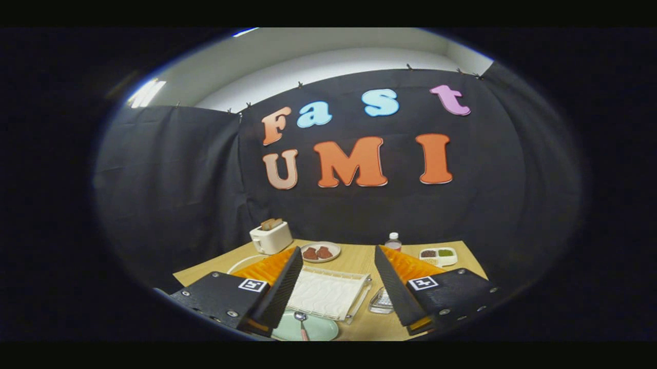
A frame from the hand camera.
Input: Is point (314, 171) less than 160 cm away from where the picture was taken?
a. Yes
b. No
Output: a
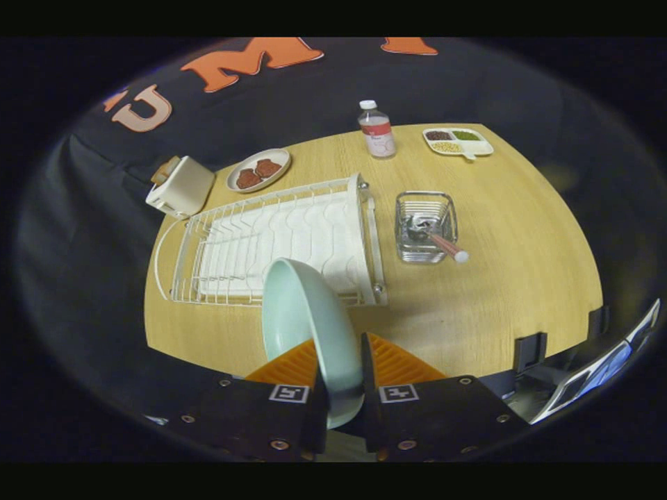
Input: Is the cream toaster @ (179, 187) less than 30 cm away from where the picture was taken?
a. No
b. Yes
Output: a
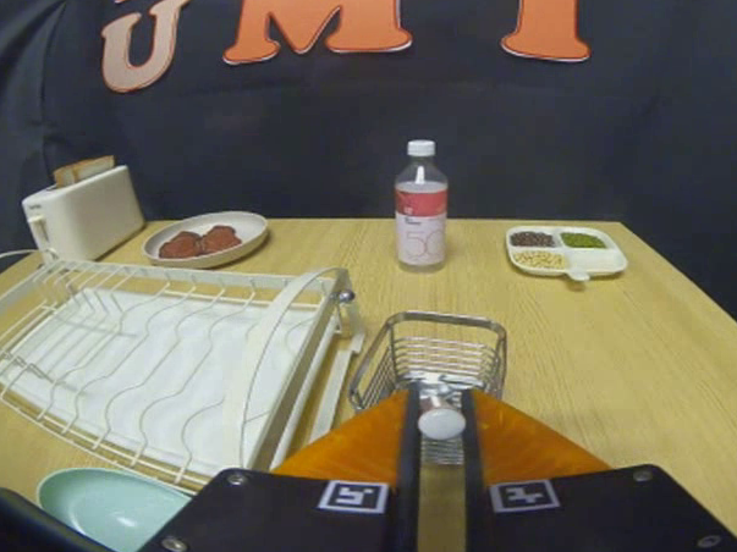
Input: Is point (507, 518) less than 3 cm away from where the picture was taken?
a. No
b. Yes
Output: a
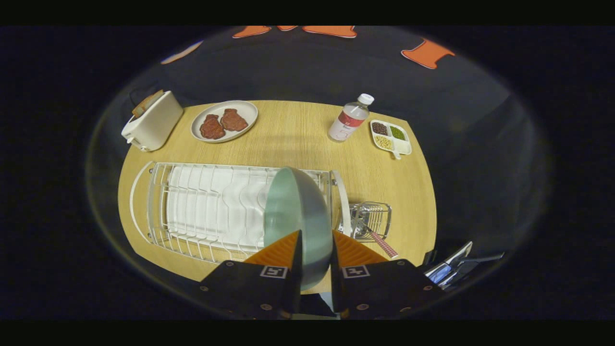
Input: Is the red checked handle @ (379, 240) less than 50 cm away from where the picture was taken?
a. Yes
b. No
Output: a
